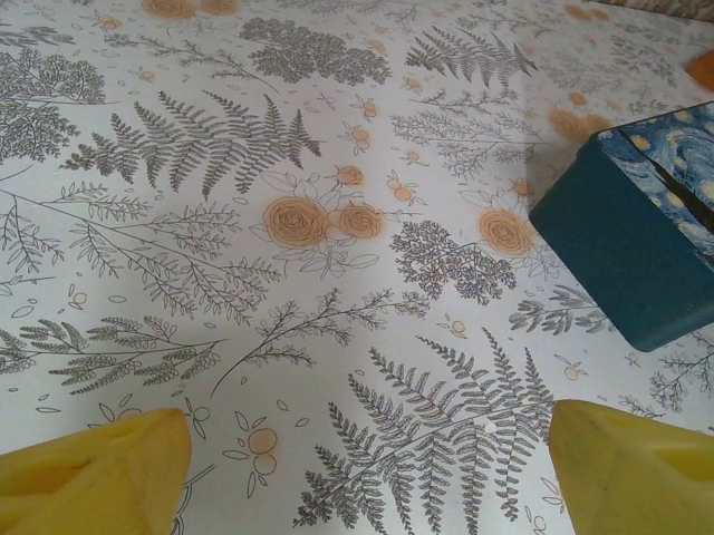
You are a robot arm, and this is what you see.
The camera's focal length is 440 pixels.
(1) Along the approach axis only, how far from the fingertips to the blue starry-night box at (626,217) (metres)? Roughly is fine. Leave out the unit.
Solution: 0.17
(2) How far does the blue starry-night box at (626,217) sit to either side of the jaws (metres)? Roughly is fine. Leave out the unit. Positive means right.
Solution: 0.15
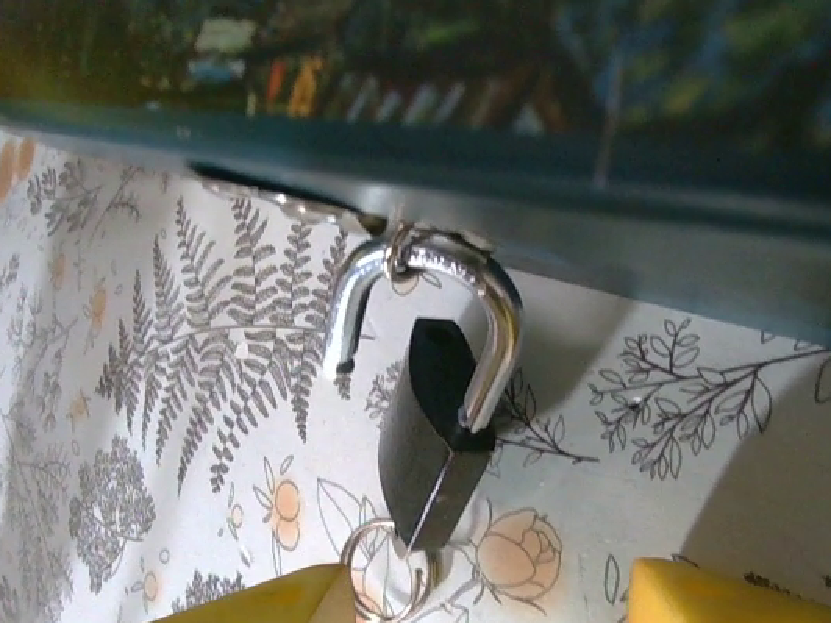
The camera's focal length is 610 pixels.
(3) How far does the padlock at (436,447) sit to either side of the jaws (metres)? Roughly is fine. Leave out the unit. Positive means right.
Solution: -0.01
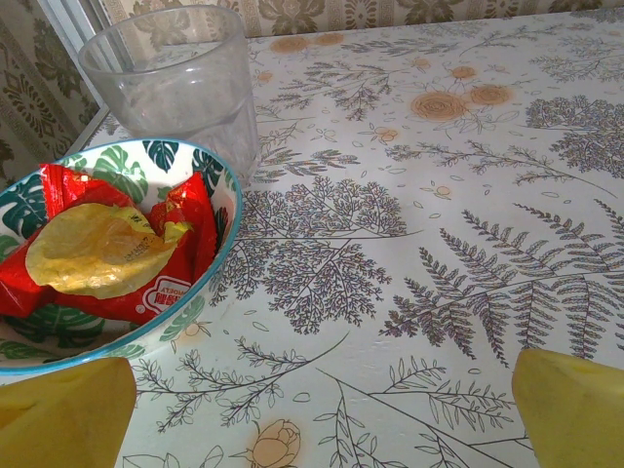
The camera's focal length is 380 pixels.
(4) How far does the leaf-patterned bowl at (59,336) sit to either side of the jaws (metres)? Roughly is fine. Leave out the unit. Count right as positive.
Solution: -0.11
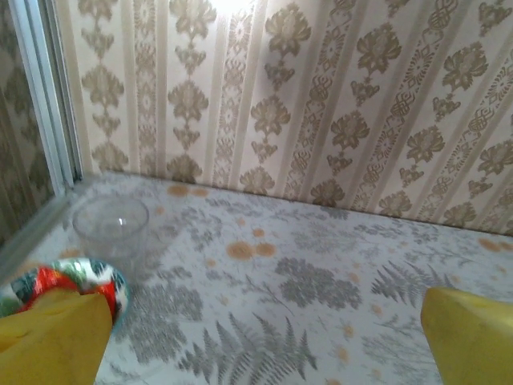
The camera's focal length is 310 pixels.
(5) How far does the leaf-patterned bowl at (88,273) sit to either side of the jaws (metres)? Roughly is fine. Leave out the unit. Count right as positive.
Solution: -0.20
